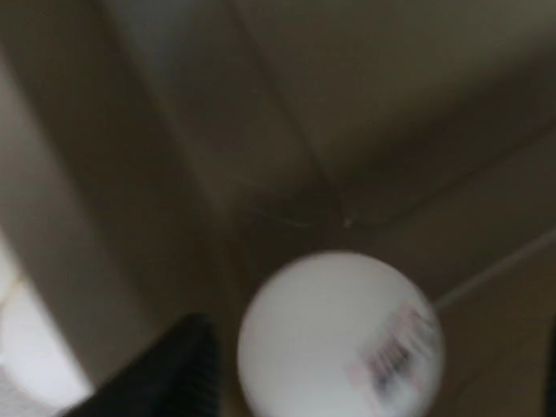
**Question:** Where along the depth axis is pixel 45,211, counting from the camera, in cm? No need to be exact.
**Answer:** 13 centimetres

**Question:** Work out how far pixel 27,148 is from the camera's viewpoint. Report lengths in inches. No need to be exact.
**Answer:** 5 inches

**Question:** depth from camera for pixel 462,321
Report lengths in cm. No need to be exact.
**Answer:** 22 centimetres

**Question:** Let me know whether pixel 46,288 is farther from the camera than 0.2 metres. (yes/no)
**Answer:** No

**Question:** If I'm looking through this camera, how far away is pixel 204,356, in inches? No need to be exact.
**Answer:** 4 inches

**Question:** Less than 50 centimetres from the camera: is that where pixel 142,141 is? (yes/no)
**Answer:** Yes

